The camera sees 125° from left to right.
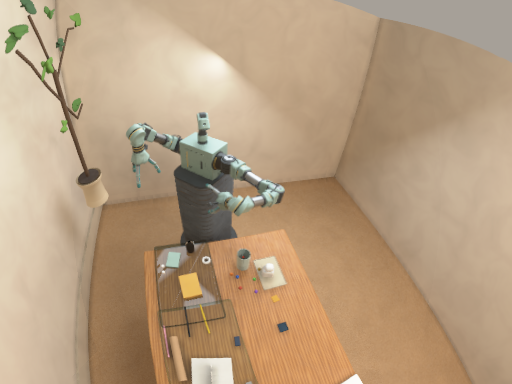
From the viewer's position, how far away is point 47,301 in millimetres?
1051

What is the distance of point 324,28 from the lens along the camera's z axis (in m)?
2.00

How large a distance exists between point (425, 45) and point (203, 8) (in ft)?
7.11

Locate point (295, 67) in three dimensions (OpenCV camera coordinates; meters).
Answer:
(0.421, -1.327, 2.246)

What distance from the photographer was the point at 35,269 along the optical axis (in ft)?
3.34

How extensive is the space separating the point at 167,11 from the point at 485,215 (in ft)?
10.77

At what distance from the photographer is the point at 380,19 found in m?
2.01

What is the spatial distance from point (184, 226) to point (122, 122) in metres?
1.27

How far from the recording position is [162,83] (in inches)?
76.92

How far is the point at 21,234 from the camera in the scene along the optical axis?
36.98 inches

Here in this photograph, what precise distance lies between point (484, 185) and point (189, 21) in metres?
2.95

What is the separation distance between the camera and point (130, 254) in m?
2.15

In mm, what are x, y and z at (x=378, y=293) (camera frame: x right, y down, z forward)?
(1284, 1064, 2080)

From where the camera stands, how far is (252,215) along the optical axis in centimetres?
277.9

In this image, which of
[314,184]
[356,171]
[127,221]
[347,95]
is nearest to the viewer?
[127,221]

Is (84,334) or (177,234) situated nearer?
(84,334)

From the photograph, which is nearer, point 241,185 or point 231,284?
point 231,284

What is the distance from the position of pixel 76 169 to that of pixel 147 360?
6.353 feet

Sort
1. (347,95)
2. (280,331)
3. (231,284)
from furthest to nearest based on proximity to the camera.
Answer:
(347,95) > (231,284) > (280,331)

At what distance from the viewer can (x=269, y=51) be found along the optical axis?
2.06m

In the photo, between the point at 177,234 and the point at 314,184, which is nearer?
the point at 177,234

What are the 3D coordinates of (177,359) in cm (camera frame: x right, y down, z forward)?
(-38.0, 81.0, 89.4)

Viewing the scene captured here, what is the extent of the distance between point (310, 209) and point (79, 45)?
316.5 centimetres
